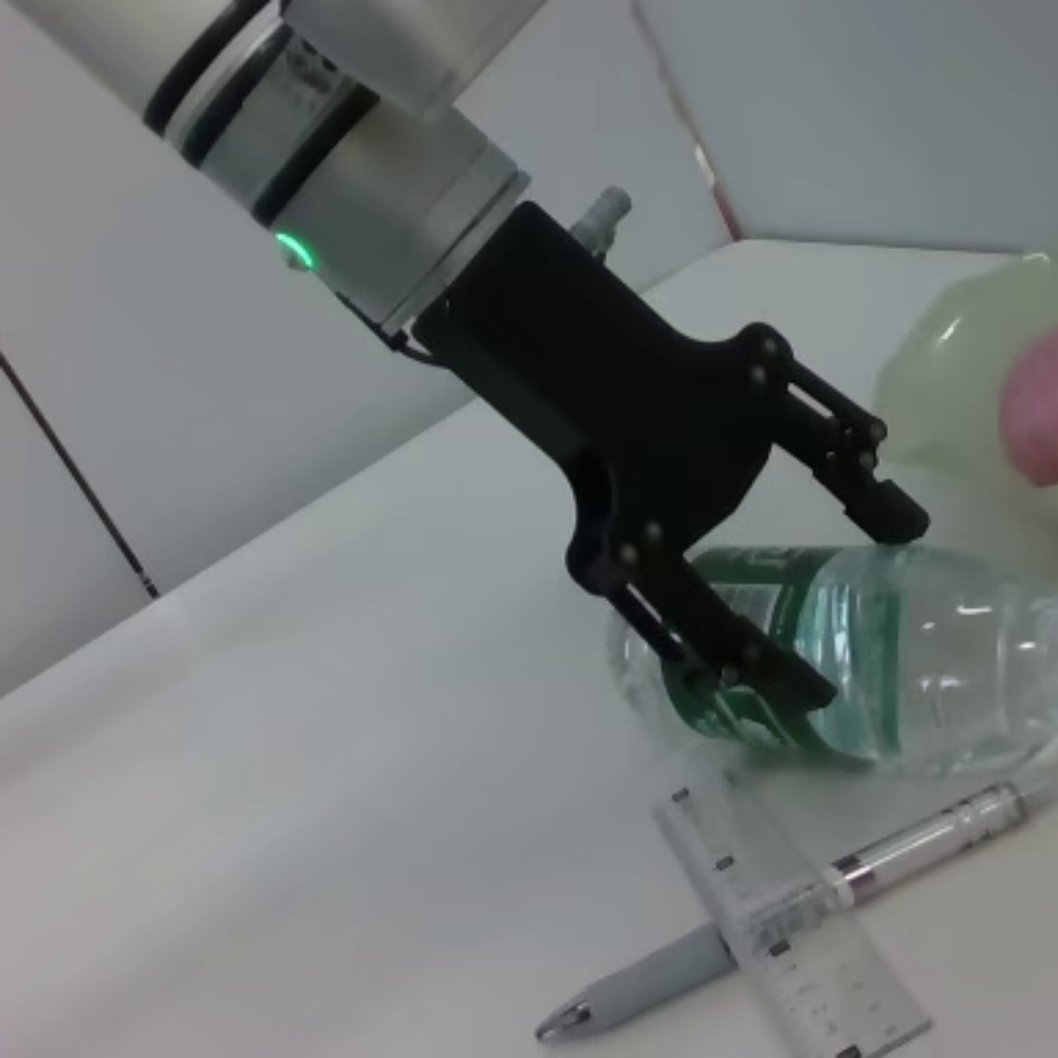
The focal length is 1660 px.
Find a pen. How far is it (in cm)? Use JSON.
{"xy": [695, 960], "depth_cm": 43.3}
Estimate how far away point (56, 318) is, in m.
0.880
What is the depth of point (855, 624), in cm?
44.7
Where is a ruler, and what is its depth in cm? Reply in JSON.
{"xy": [811, 962], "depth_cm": 42.0}
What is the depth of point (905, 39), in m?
0.782
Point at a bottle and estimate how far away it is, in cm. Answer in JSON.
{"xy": [960, 665], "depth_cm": 43.7}
